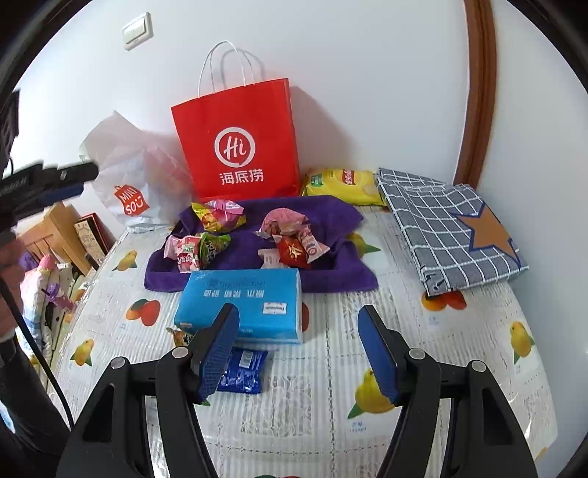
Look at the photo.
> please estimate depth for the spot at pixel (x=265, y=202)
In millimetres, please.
460 mm
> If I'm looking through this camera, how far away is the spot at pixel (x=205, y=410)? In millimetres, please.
202 mm
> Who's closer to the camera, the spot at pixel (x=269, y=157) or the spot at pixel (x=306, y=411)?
The spot at pixel (x=306, y=411)
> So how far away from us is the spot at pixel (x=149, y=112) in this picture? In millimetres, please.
398 mm
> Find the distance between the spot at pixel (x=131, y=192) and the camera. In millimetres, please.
406 mm
